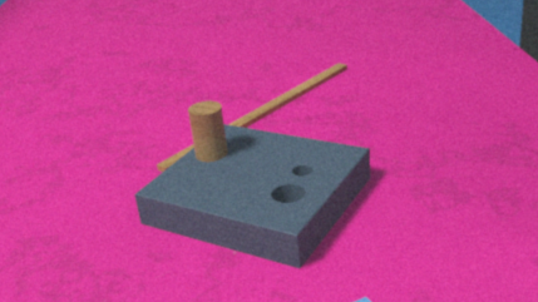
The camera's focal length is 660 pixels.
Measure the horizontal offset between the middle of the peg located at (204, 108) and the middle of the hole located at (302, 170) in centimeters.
5.5 cm
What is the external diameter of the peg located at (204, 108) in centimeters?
1.8 cm
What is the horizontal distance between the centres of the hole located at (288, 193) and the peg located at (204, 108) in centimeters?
6.2 cm
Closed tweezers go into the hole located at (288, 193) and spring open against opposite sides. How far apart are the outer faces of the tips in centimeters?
1.7 cm
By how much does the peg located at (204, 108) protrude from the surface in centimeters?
2.8 cm
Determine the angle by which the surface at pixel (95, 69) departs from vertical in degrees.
90°
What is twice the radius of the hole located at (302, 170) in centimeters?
1.1 cm
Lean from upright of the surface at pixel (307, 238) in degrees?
0°
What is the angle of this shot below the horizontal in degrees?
28°
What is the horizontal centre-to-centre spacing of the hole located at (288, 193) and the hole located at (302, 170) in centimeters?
2.2 cm
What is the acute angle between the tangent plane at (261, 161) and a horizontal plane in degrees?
0°
